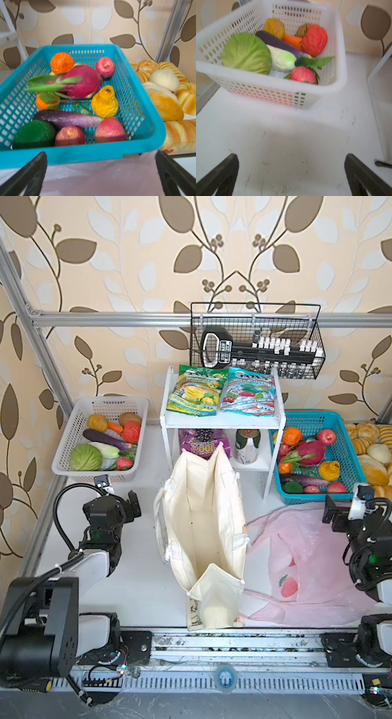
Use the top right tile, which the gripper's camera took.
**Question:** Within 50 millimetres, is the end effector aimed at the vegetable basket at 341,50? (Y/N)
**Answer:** N

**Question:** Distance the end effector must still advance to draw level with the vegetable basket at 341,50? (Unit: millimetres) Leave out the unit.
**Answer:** 141

